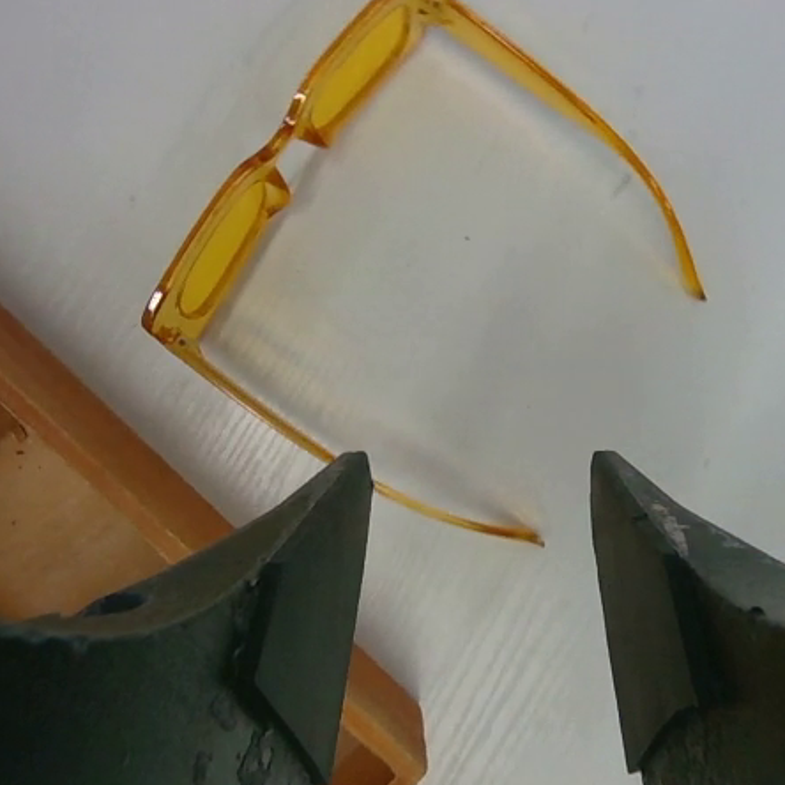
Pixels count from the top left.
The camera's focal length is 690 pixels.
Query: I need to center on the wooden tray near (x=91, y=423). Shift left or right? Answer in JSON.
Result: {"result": "left"}
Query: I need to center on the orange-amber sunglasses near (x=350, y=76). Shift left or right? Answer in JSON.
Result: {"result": "left"}
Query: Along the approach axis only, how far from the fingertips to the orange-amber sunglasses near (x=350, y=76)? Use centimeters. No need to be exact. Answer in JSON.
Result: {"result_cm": 15}
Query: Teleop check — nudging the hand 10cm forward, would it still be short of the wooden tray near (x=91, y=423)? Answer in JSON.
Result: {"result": false}
